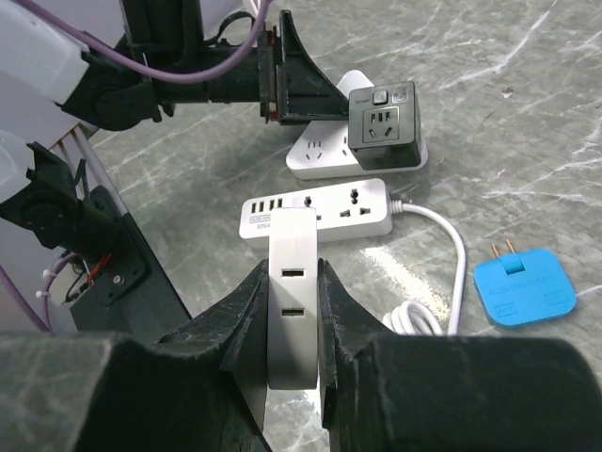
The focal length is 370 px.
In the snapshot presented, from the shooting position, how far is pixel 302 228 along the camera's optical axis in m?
0.129

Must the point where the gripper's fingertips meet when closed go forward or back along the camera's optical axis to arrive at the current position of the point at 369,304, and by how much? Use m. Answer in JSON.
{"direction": "forward", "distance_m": 0.197}

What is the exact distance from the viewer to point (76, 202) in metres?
0.421

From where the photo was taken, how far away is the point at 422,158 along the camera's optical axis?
386 mm

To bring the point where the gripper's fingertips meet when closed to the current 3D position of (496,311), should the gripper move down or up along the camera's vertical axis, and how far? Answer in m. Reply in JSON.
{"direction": "down", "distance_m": 0.051}

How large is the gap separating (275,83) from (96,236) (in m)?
0.291

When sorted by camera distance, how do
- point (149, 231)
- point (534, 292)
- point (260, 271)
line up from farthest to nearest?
point (149, 231), point (534, 292), point (260, 271)

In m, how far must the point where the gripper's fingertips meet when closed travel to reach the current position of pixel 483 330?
0.227

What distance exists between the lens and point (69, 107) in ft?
1.084

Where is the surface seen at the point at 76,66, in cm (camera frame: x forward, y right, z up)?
(31.1, -19.7, 13.4)

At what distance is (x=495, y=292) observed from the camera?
0.299 m

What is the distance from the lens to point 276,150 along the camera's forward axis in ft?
1.558

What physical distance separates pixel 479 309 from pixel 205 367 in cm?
30.4

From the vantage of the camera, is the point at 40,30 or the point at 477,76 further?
the point at 477,76

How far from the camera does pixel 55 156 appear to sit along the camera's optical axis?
41.7cm

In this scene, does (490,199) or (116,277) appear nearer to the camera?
(490,199)

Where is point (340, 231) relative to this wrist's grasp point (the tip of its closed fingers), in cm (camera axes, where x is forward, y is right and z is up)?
(21.8, 3.7, 1.1)

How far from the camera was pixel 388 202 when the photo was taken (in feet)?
1.189

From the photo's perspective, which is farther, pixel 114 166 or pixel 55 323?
pixel 114 166

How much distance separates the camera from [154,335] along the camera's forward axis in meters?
0.408

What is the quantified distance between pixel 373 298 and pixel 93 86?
31.8cm

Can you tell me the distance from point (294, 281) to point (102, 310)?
1.371 ft

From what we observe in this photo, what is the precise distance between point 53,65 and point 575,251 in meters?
0.462

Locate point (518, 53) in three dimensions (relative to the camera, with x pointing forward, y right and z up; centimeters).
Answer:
(41.1, 23.7, 19.2)

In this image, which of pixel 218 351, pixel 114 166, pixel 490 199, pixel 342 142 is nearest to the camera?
pixel 218 351

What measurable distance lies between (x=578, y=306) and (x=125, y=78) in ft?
1.414

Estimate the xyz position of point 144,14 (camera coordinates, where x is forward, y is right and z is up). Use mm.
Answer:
(310, -138, 177)
